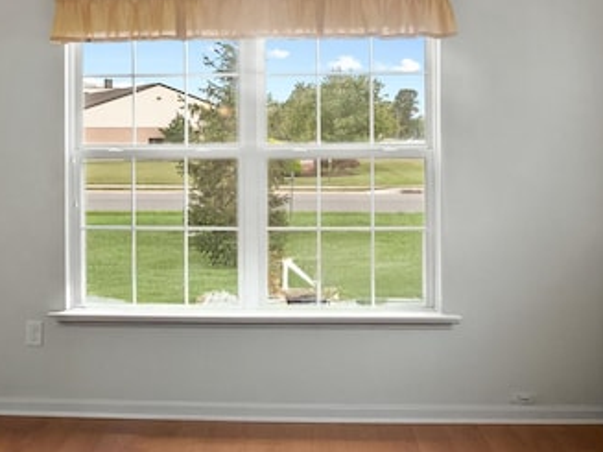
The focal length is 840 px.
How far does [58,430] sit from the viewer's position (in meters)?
4.02

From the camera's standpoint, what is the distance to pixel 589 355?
168 inches

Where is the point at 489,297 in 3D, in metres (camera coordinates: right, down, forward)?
(0.92, 0.35, 4.23)

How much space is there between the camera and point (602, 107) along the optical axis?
13.7ft

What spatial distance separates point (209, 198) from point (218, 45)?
0.79 metres

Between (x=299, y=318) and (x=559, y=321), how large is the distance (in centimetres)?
128

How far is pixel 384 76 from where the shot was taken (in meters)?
4.24

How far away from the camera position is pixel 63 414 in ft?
13.8

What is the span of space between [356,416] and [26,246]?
73.5 inches

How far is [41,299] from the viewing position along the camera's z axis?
13.8ft

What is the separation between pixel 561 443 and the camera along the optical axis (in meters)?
3.99

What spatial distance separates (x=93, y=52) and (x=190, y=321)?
146cm

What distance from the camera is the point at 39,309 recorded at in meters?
4.21

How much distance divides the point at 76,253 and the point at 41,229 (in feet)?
0.73

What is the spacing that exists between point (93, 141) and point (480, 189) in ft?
6.49

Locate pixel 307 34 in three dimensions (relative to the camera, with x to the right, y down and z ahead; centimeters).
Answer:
(3, -93, 403)

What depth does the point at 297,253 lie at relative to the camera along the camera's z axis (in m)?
4.31

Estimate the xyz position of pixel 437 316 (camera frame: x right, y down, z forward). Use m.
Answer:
(0.66, 0.44, 4.20)
